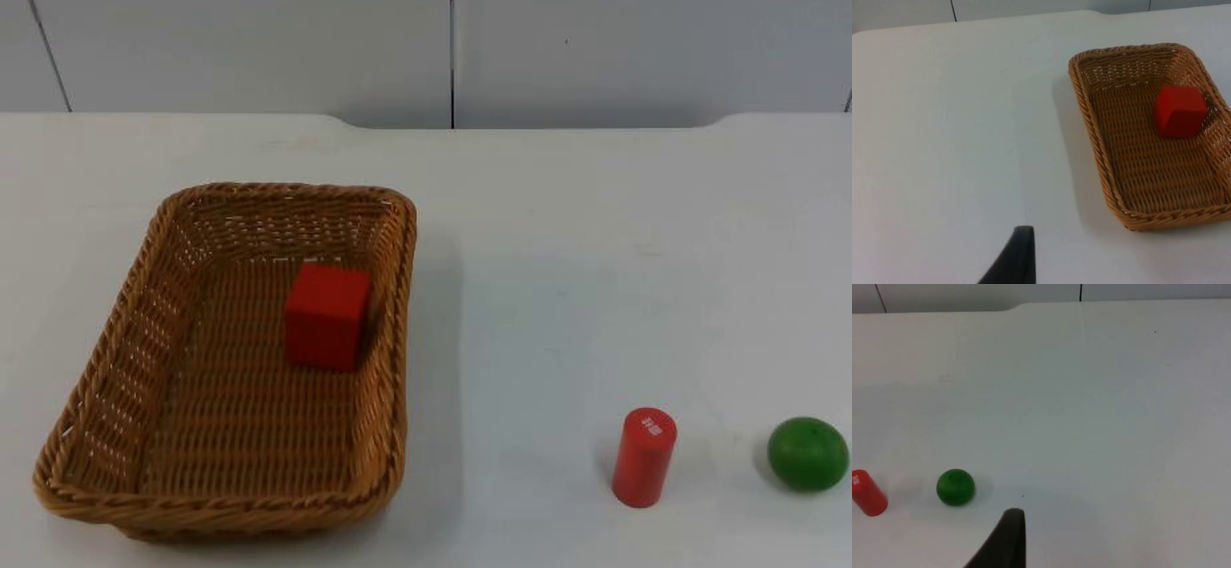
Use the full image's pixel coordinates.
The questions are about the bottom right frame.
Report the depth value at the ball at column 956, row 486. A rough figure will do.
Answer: I'd say 0.41 m.
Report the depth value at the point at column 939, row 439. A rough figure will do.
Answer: I'd say 0.50 m.
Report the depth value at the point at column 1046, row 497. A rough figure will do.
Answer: I'd say 0.44 m.
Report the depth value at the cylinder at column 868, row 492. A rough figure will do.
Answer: I'd say 0.40 m.
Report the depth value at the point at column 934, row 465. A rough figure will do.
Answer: I'd say 0.47 m.
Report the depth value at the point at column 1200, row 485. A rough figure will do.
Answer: I'd say 0.45 m.
